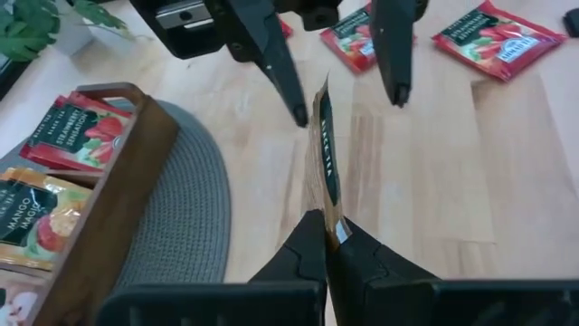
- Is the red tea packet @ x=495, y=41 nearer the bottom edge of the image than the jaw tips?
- no
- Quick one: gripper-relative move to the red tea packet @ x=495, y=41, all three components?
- 0.156 meters right; 0.070 meters up; 0.162 meters forward
